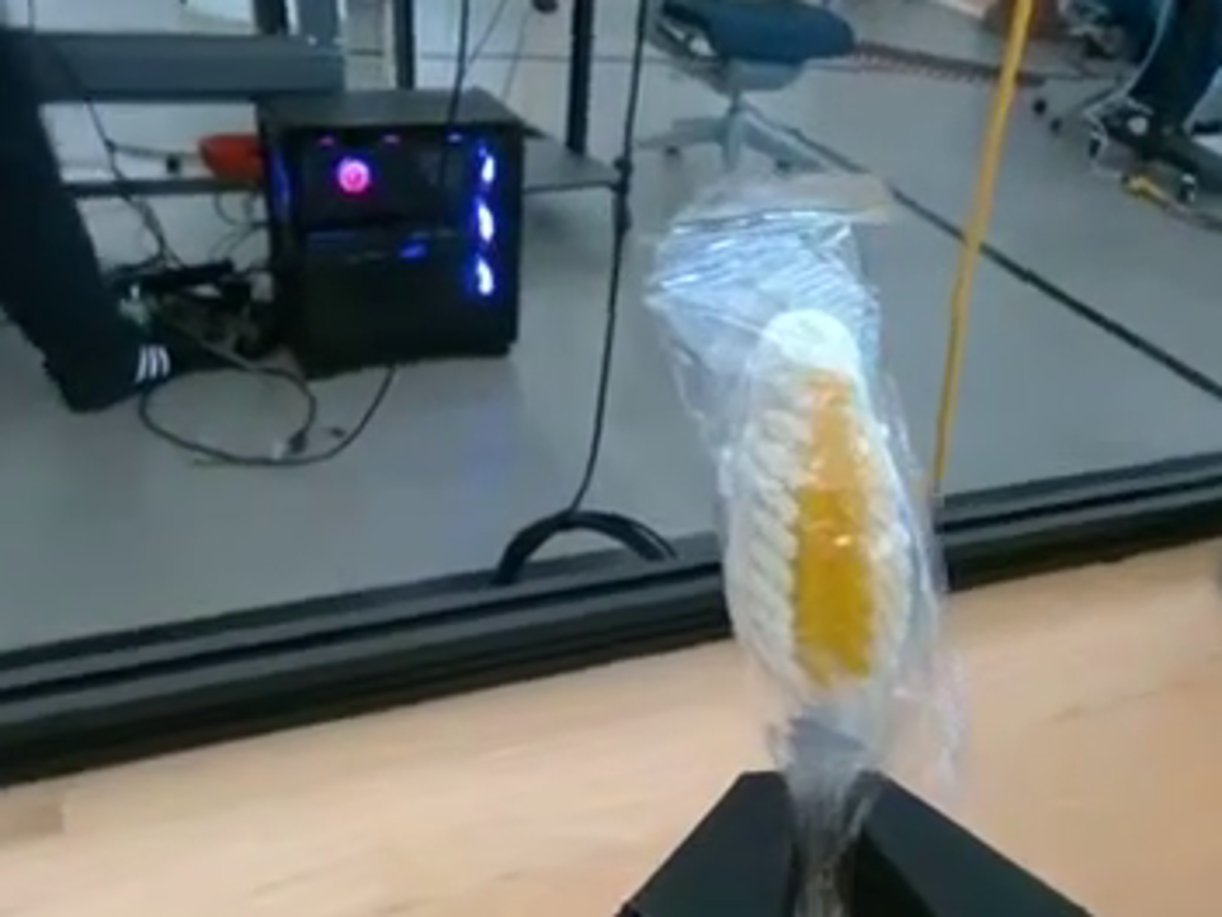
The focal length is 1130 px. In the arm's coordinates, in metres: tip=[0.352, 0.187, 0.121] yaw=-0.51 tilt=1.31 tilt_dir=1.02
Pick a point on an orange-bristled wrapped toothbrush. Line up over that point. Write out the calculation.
Orange-bristled wrapped toothbrush: at (817, 550)
Spot straight below the gripper: (807, 811)
Offset right in the picture ≈ -0.004 m
Offset up in the picture ≈ 0.003 m
Picture right, in the arm's axes = (cos(yaw), sin(yaw)) = (cos(-0.51), sin(-0.51)) = (0.873, -0.488)
Picture up, in the arm's axes = (-sin(yaw), cos(yaw)) = (0.488, 0.873)
Move = offset right × picture right + offset up × picture up = -0.004 × (0.873, -0.488) + 0.003 × (0.488, 0.873) = (-0.002, 0.005) m
Target = tip + move = (0.352, 0.187) + (-0.002, 0.005) = (0.350, 0.192) m
Length of the move = √((-0.002)² + 0.005²) = 0.005 m
Lined up already (within 0.02 m)? 0.005 < 0.02, so yes
